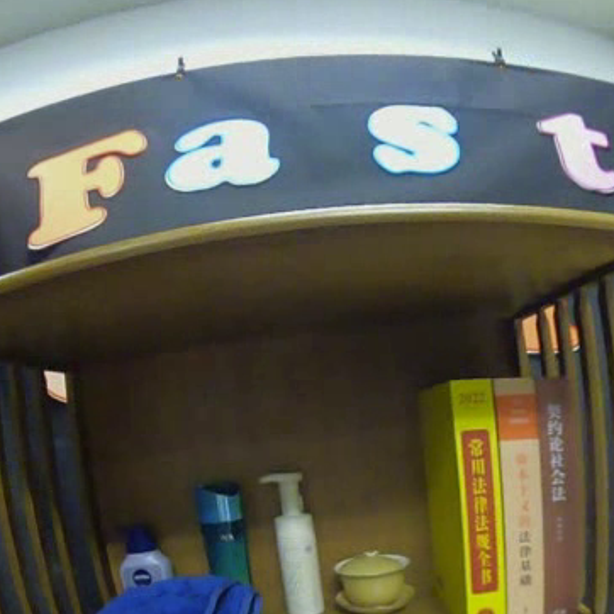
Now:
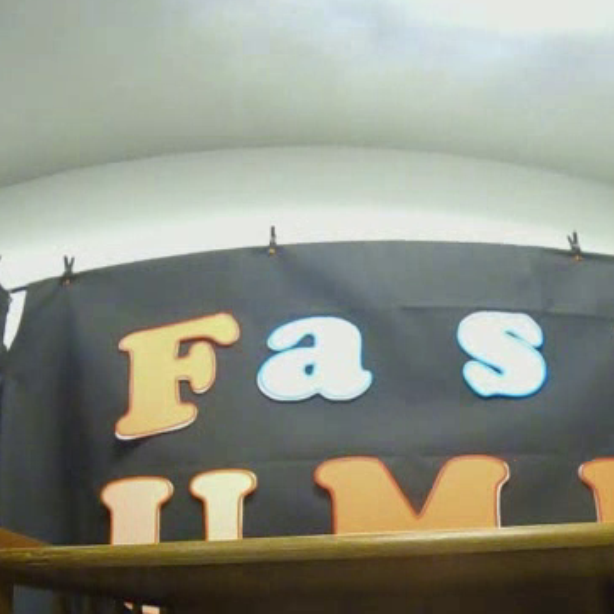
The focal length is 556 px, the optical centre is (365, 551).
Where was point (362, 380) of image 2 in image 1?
[270, 167]
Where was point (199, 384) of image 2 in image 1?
[107, 190]
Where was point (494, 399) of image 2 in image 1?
[405, 175]
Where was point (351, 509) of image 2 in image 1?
hidden
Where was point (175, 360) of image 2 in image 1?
[84, 175]
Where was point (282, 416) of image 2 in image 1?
[190, 204]
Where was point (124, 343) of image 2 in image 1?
[33, 171]
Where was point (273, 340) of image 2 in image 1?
[181, 143]
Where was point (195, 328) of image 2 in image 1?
[103, 146]
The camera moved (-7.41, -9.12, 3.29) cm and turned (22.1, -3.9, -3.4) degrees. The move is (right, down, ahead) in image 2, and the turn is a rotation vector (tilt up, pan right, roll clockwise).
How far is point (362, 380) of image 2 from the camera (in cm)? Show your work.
Same point in image 1: (270, 167)
Lens distortion: too large to triangulate
Depth ≈ 99.5 cm
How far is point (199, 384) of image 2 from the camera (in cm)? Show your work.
Same point in image 1: (107, 190)
Lens distortion: too large to triangulate
Depth ≈ 100.7 cm
